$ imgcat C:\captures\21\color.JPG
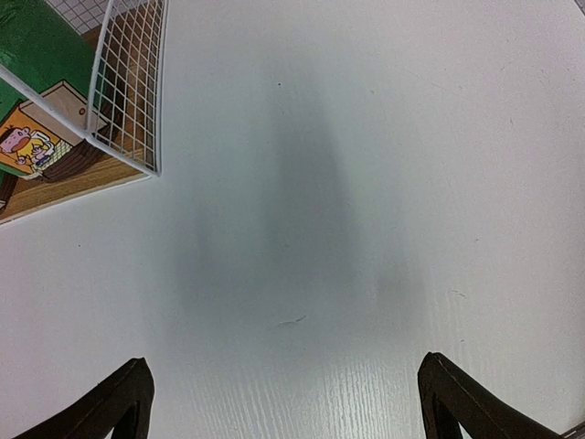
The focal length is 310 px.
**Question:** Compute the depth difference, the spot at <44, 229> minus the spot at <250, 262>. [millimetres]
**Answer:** 31 mm

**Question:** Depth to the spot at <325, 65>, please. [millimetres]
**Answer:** 212 mm

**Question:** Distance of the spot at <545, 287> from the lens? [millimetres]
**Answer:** 165 mm

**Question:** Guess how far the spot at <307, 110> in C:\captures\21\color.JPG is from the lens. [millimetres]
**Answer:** 208 mm

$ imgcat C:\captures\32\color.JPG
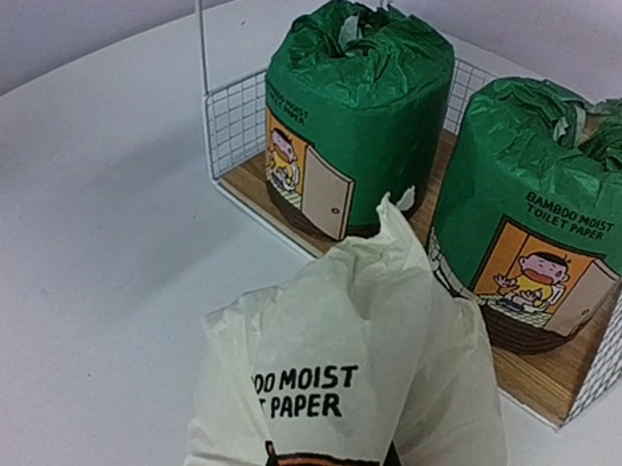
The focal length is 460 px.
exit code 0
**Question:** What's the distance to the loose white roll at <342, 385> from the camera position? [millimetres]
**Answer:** 75 mm

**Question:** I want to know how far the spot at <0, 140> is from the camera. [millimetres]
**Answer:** 396 mm

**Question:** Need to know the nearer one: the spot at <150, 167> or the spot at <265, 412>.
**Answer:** the spot at <265, 412>

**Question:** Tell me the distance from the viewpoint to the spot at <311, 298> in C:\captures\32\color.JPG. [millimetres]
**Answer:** 91 mm

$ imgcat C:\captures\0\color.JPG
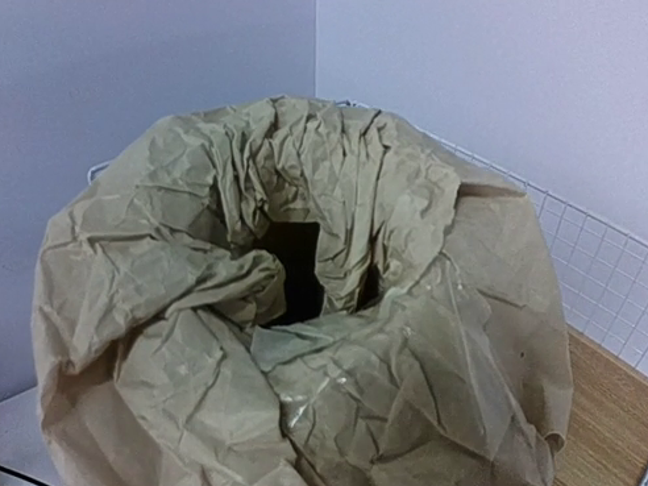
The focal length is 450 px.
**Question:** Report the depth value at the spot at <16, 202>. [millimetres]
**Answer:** 511 mm

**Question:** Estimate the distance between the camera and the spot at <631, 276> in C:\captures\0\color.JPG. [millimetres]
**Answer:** 446 mm

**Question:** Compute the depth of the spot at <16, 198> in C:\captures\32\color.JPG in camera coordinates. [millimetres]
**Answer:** 338 mm

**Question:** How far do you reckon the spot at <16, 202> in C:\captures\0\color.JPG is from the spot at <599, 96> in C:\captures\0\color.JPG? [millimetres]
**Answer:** 726 mm

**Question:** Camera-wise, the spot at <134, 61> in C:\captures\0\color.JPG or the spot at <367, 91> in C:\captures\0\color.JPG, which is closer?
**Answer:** the spot at <134, 61> in C:\captures\0\color.JPG

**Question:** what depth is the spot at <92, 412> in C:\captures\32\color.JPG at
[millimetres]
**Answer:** 224 mm

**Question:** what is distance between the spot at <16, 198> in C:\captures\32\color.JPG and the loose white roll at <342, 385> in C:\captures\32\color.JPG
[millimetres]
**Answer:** 374 mm

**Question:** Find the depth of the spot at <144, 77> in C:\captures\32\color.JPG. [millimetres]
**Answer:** 475 mm

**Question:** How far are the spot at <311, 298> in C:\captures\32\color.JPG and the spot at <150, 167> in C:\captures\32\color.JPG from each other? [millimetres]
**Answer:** 315 mm

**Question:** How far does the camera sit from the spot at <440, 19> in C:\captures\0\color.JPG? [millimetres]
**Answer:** 529 mm

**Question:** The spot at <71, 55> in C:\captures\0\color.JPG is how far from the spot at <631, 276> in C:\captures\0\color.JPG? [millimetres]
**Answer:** 734 mm

